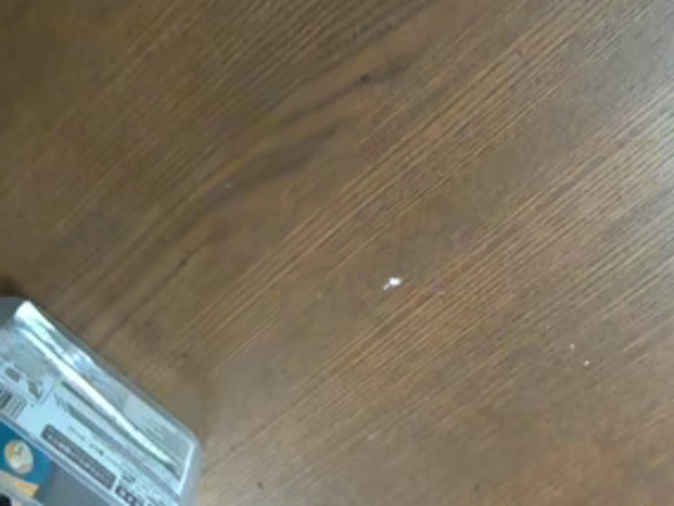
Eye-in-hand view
(1) Is it more than 60 cm from the camera to the surface at (x=347, y=305)? Yes or no?
Solution: No
(2) Say the depth of the surface at (x=357, y=146). Reply in plain English.
Solution: 28.6 cm.
(3) dist the surface at (x=575, y=466) to the surface at (x=658, y=350)? Reply in plain English.
Solution: That's roughly 6.4 cm.
(4) What's the distance to the surface at (x=575, y=466) from the camera position? Reply in plain English.
Solution: Around 33.8 cm.
(5) Camera-to-surface at (x=126, y=421) range? Reply in plain English.
Solution: 31.0 cm or so.
(6) Which is the more faraway one, the surface at (x=568, y=445) or the surface at (x=653, y=143)? Reply in plain English.
Solution: Probably the surface at (x=568, y=445).
(7) Report the point-to-point distance between the surface at (x=126, y=421) and the surface at (x=568, y=445). Reply in plain English.
Solution: About 18.3 cm.
